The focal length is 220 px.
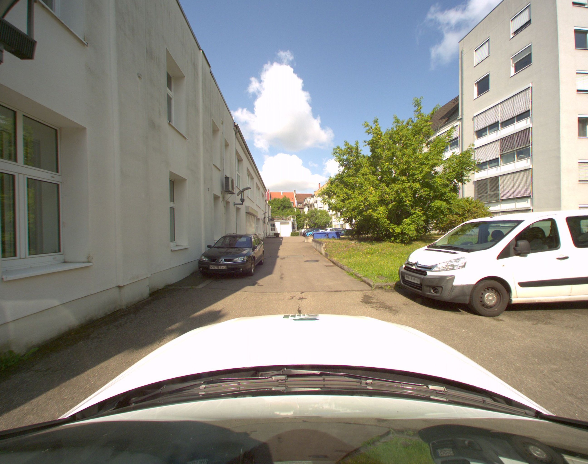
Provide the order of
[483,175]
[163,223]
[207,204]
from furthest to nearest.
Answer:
[483,175]
[207,204]
[163,223]

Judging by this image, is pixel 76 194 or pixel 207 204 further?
pixel 207 204

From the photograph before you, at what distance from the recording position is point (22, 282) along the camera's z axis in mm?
2709

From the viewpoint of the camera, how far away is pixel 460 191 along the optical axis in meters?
22.8

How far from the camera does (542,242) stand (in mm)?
4488

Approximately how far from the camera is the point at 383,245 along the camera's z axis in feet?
41.2

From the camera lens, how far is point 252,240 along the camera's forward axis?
10.1 metres

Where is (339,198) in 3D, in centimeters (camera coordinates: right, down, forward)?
(297, -229, 1596)

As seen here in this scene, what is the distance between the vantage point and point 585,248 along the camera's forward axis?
450cm

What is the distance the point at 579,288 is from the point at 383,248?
24.8 ft

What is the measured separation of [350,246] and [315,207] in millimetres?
66342

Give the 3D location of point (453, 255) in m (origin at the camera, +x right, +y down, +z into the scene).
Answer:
(3.17, 0.50, 4.49)

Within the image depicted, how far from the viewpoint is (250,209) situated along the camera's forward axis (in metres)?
20.1

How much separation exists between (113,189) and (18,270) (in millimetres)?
2178

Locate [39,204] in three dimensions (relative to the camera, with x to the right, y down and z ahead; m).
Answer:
(-3.42, -0.35, 2.91)

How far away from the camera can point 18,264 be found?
266cm

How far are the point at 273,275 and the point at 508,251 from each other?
6295 mm

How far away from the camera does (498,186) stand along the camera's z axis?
1909 cm

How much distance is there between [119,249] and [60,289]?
1.36 m

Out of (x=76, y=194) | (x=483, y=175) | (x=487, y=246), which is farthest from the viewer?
(x=483, y=175)

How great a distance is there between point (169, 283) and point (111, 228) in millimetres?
2307

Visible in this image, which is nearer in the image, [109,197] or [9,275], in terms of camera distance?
[9,275]

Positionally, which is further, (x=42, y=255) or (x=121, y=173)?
(x=121, y=173)
